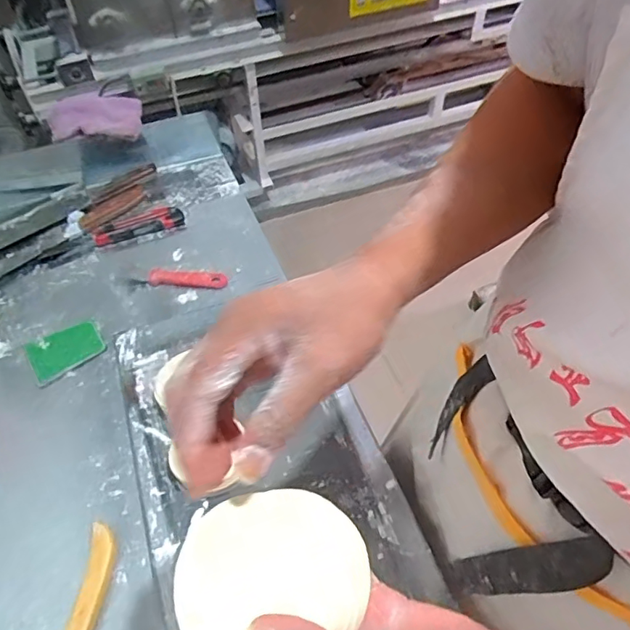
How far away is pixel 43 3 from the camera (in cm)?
150.1

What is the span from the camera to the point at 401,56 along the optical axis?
2.53 metres

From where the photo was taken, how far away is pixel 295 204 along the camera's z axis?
2327mm

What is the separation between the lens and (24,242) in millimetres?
827

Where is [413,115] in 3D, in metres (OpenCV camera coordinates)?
(0.463, -0.940, 2.446)

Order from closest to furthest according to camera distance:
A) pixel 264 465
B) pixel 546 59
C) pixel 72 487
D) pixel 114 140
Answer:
pixel 264 465
pixel 546 59
pixel 72 487
pixel 114 140

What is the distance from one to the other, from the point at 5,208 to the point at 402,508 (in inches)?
32.34

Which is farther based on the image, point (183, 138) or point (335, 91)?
point (335, 91)

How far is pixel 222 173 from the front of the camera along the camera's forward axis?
3.212 feet

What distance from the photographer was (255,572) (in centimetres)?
25.8

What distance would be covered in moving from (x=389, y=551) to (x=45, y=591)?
357 millimetres

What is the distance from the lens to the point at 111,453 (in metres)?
0.62

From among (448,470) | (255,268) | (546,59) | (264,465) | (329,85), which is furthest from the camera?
(329,85)

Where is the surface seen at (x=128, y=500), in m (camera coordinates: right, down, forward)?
(-0.211, 0.210, 0.580)

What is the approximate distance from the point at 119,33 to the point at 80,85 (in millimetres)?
193

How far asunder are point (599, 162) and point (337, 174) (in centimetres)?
231.5

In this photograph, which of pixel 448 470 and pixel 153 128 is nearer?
pixel 448 470

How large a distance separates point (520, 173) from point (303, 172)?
6.905 ft

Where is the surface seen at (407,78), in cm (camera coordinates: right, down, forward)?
(43.8, -112.1, 245.9)

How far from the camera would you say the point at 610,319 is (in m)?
0.26

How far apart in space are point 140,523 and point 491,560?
0.37 meters

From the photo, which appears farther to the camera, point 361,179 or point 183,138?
point 361,179

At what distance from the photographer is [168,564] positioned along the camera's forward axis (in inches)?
20.56
